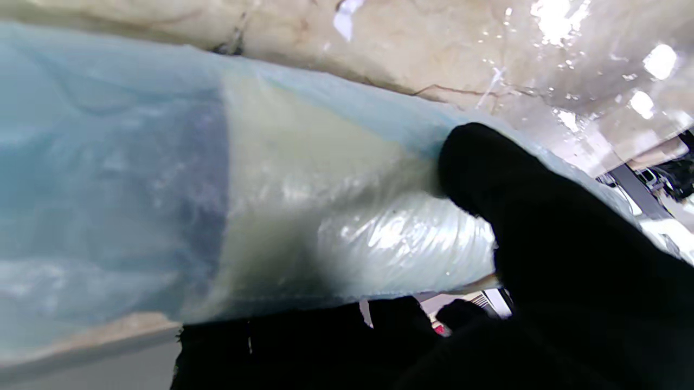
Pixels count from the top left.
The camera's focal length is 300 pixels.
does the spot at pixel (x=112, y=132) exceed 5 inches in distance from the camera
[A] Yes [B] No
B
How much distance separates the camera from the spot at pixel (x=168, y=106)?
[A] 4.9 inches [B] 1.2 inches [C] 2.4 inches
C
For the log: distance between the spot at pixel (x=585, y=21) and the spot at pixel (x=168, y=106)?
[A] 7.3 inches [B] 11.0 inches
A
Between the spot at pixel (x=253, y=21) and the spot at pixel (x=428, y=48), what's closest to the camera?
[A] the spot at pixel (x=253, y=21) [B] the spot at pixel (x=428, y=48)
A
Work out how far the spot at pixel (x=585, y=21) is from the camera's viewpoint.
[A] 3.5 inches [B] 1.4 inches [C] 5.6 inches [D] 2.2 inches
C
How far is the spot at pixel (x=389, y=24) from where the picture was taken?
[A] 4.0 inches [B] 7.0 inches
A
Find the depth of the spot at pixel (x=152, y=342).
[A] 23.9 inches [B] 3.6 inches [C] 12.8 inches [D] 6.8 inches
C
